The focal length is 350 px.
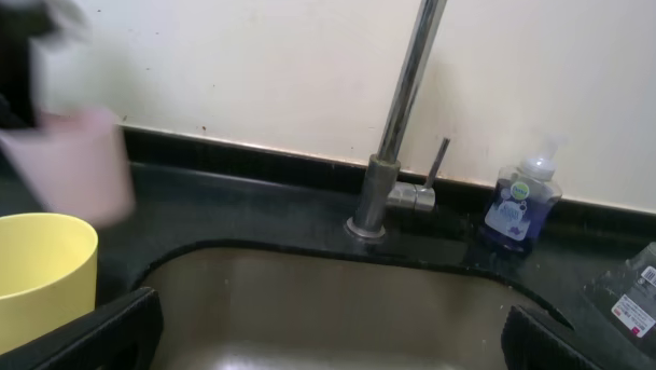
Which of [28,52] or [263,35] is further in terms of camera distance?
[263,35]

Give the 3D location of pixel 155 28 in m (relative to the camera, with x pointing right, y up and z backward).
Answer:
(-0.200, 0.181, -0.413)

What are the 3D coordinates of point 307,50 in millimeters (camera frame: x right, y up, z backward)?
(-25, 163, -430)

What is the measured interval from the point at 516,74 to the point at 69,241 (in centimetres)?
50.7

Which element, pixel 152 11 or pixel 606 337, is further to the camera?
pixel 152 11

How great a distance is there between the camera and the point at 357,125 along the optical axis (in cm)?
47.4

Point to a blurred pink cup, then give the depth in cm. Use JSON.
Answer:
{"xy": [82, 166], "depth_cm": 28.1}

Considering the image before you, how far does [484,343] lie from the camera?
34.6 cm

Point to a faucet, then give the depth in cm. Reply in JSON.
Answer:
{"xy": [404, 123], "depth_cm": 37.0}

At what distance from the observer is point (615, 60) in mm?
456

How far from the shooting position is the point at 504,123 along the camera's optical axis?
48.4cm

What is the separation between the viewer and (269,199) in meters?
0.45

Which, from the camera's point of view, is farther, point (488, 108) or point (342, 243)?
point (488, 108)

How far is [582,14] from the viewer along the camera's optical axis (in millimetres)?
430

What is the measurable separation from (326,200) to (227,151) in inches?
5.68

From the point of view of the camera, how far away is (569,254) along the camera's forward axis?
0.47 metres

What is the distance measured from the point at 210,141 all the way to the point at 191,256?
0.584 ft

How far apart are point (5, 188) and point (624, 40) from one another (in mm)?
742

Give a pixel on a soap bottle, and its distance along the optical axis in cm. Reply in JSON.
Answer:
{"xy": [519, 205], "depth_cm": 43.0}

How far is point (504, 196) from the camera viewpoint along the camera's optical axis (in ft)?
1.45
